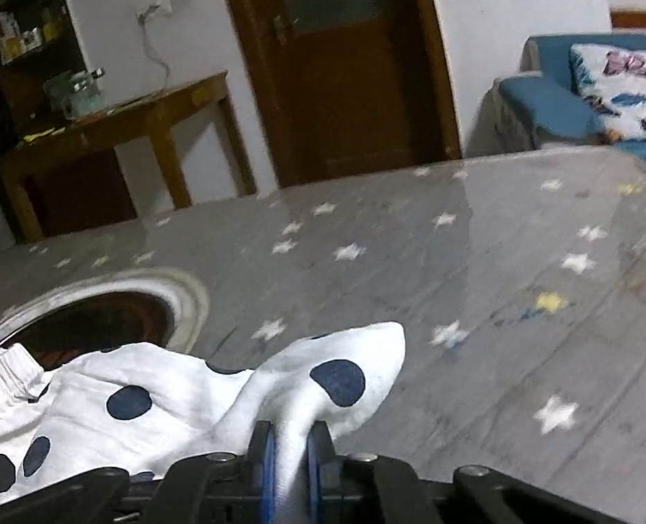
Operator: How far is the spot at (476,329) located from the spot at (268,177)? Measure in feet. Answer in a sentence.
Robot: The segment joining the spot at (476,329) and the spot at (268,177) has a length of 7.1 ft.
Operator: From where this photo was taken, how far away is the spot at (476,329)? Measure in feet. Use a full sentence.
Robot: The camera's distance to the spot at (476,329) comes out to 1.0 ft.
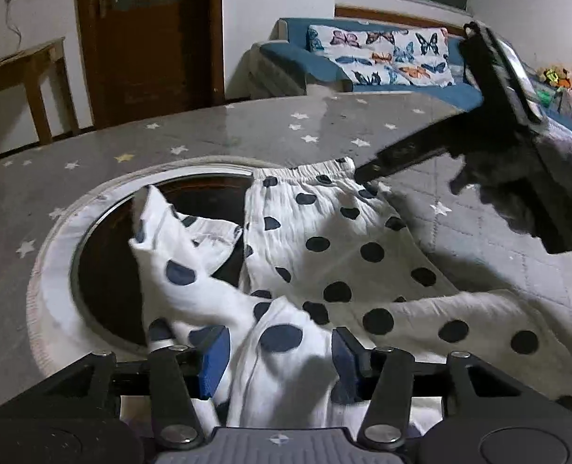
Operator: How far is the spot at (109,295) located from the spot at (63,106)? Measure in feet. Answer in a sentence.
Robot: The segment joining the spot at (109,295) and the spot at (63,106) has a length of 6.9 ft.
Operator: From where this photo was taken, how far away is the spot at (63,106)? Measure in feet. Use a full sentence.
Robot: The camera's distance to the spot at (63,106) comes out to 5.7 ft.
